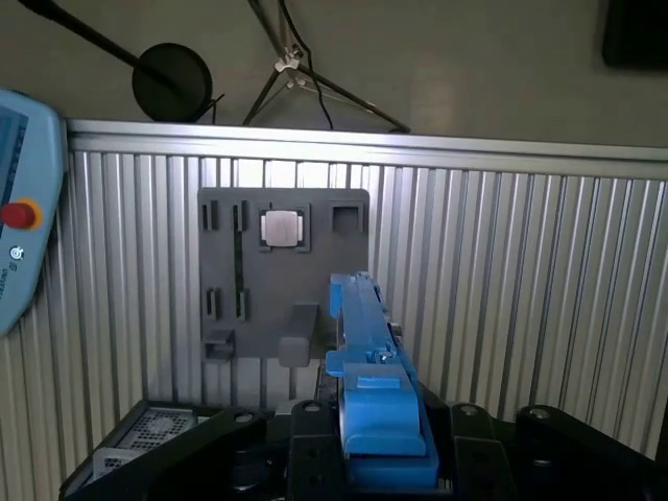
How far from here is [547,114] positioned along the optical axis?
126.4cm

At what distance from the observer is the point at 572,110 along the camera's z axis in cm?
126.2

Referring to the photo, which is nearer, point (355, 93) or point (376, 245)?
point (376, 245)

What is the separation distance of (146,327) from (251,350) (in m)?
0.14

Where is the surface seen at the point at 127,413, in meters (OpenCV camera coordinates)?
(-0.255, 0.195, 0.508)

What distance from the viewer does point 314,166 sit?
0.49 metres

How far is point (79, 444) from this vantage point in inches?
21.82

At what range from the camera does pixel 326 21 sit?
1223 millimetres

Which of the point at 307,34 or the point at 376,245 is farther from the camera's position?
the point at 307,34

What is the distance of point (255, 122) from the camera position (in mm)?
1235

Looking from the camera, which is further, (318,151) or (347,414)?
(318,151)

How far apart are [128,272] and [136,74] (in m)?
0.98

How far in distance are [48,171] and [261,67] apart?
94.4 centimetres

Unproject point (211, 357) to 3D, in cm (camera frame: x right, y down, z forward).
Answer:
(-14.8, 12.2, 49.9)

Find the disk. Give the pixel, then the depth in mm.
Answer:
[365,334], 165 mm

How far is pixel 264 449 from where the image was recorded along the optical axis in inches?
4.38

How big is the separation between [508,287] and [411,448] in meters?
0.46

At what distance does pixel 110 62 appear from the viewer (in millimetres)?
1272
